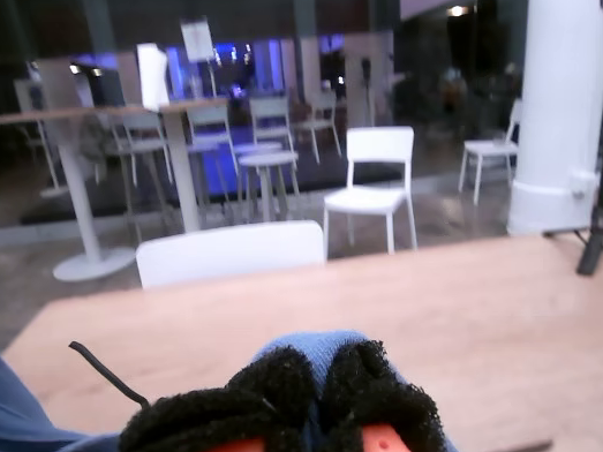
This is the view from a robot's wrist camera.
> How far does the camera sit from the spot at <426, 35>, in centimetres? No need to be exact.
337 centimetres.
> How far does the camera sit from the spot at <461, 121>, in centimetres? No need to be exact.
374 centimetres.
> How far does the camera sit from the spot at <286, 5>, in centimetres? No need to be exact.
303 centimetres.
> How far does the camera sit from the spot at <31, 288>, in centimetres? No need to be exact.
226 centimetres.
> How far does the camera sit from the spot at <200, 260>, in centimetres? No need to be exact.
88 centimetres.
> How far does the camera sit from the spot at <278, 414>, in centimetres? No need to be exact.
8 centimetres.
